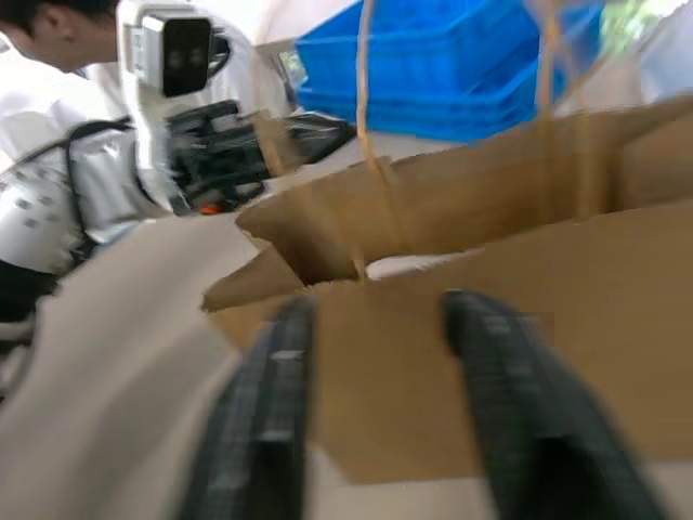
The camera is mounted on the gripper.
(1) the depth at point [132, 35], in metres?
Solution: Somewhere near 0.227 m.
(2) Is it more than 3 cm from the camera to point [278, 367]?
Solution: yes
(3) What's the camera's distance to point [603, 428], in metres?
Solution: Close to 0.061 m.
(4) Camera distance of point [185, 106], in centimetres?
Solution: Roughly 26.5 cm from the viewpoint.
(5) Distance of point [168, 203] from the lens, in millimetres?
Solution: Close to 269 mm.
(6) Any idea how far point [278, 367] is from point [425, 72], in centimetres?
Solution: I get 48.0 cm.
